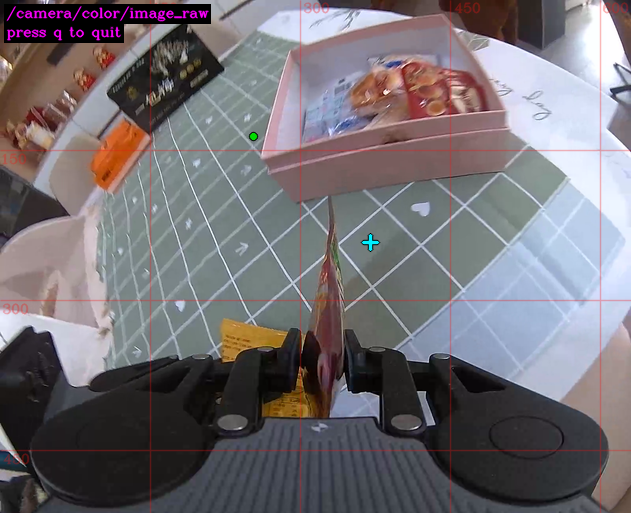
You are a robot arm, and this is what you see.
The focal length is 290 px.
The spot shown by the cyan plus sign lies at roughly 0.240 m from the camera.
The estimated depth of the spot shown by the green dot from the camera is 0.364 m.
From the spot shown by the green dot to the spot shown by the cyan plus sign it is 0.239 m.
